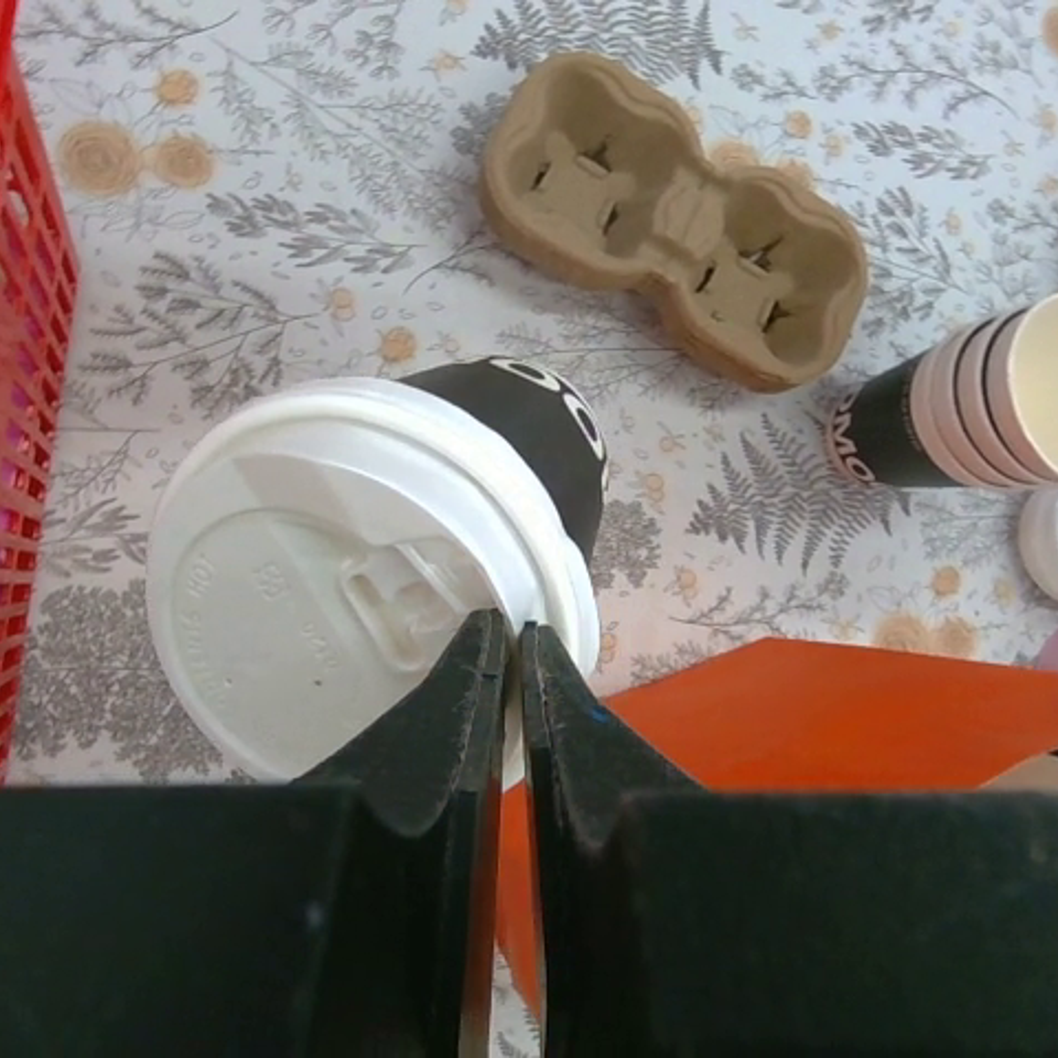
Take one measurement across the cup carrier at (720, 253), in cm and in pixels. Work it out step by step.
Real size ≈ 21.2 cm
Opposite edges: (503, 117), (849, 334)
Size in pixels = sqrt((849 - 503)^2 + (334 - 117)^2) = 408 px
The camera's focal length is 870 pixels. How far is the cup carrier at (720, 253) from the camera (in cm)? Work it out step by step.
Distance = focal length * real size / size in pixels = 870 * 21.2 / 408 = 45.2 cm
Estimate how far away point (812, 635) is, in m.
0.528
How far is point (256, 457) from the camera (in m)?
0.143
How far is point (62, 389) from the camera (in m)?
0.425
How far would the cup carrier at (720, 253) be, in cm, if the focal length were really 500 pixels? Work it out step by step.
Distance = focal length * real size / size in pixels = 500 * 21.2 / 408 = 26.0 cm
